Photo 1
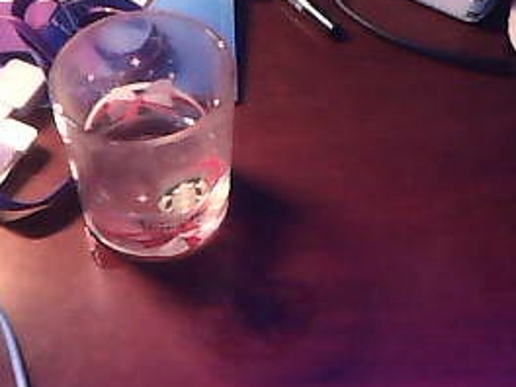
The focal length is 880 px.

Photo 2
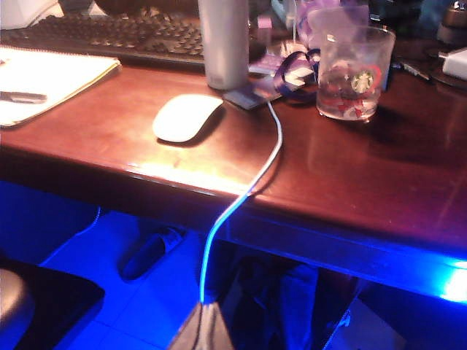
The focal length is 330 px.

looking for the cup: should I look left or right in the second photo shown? Right.
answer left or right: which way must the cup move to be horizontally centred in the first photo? Right.
